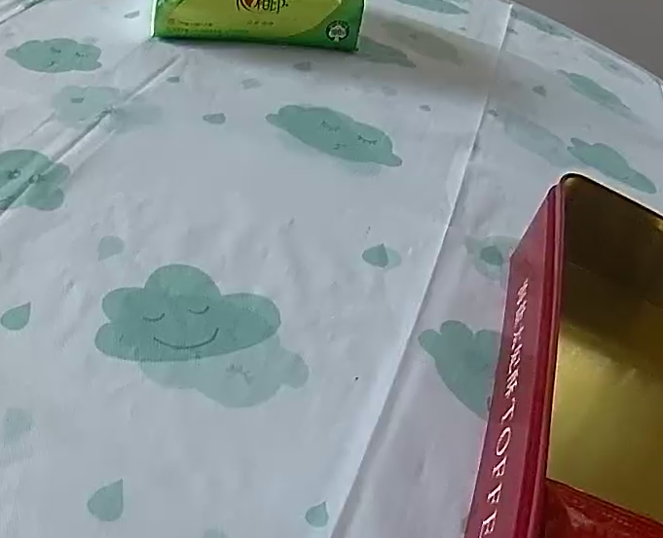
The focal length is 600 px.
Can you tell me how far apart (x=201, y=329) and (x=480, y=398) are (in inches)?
4.23

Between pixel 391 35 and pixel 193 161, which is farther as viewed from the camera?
pixel 391 35

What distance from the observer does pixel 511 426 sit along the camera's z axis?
7.11 inches

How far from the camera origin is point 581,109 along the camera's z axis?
1.381 ft

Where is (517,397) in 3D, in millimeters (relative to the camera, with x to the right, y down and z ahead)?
(61, 39, 186)

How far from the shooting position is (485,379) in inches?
8.90

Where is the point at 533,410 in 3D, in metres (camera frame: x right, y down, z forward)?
(0.060, 0.038, 0.165)

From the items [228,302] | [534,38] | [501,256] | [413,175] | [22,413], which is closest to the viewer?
[22,413]

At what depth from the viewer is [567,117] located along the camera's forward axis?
0.404m

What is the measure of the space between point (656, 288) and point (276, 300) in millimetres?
192

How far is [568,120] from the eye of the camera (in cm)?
40.0

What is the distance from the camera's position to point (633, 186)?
363 millimetres

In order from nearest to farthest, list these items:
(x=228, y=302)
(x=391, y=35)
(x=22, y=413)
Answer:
1. (x=22, y=413)
2. (x=228, y=302)
3. (x=391, y=35)

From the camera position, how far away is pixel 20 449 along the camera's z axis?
168 mm

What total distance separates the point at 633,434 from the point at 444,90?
0.245 m

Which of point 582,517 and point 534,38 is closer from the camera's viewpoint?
point 582,517

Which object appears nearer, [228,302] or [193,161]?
[228,302]

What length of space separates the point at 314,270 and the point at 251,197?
5.0cm

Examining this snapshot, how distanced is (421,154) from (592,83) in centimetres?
25.1

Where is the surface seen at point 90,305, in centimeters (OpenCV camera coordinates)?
(-9.0, 1.2, 21.2)

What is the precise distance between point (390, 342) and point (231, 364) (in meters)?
0.062

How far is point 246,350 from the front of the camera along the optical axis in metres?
0.212

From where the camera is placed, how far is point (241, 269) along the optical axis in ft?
0.779
